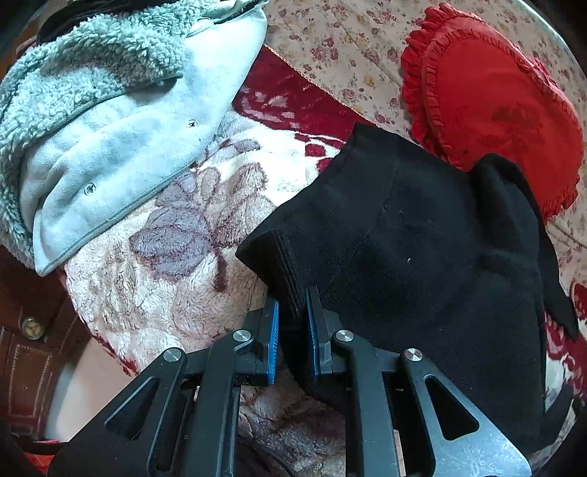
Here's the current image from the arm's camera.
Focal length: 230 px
Between the pale blue fleece jacket near (121, 125) and the point at (373, 411), the one closer to the camera is the point at (373, 411).
Going straight from the point at (446, 84) to the pale blue fleece jacket near (121, 125) covers 41.5cm.
The depth at the point at (236, 153) is 20.8cm.
From where the picture was taken, the point at (446, 84) is about 21.5cm away.
Out of the point at (405, 265) and the point at (396, 206), closest to the camera is the point at (405, 265).
The estimated depth of the point at (360, 225) from the camera is 15.6cm.
The point at (359, 270) lies at roughly 14.0cm from the camera.
The distance of the point at (396, 206) from the point at (373, 411) is about 16.0cm.
